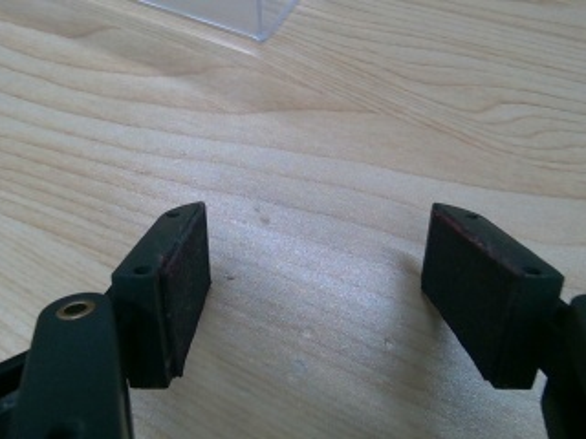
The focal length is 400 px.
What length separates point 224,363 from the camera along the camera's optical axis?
3.86 inches

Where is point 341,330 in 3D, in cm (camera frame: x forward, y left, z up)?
(10.3, -1.2, -2.9)

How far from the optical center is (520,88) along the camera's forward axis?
5.82 inches

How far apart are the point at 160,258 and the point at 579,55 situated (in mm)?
177

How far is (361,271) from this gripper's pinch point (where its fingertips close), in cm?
1.5

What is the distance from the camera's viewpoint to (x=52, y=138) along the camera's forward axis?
13.1 centimetres

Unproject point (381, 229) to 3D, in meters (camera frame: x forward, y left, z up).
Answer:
(0.117, -0.026, -0.003)

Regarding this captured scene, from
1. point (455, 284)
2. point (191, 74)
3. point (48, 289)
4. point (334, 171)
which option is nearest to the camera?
point (455, 284)

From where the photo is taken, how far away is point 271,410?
0.093 meters

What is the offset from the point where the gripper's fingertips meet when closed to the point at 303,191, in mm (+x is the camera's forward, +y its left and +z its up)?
(11, 3, 15)

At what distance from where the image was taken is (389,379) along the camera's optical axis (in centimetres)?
9.7

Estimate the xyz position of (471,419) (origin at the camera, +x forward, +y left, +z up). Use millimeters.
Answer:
(93, -42, -47)

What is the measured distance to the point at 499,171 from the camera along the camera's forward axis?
129 mm

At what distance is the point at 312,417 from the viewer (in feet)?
0.303

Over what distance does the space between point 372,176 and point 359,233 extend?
0.021 meters

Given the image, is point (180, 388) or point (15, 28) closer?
point (180, 388)

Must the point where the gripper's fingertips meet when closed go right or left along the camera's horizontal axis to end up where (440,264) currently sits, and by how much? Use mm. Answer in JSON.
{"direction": "right", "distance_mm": 26}

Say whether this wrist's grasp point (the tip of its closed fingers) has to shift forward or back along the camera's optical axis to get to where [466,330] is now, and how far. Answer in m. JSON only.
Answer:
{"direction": "back", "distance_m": 0.033}

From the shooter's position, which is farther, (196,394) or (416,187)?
(416,187)

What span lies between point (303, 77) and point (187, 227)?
90 millimetres

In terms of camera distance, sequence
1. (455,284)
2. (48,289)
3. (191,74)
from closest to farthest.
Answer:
1. (455,284)
2. (48,289)
3. (191,74)

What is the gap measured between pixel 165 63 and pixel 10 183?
0.069 metres

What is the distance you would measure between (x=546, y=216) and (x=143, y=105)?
0.448 ft

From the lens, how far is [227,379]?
9.6cm

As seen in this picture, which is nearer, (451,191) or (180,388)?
(180,388)

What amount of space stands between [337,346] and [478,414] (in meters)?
0.036

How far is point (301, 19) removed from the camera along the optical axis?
6.50 inches
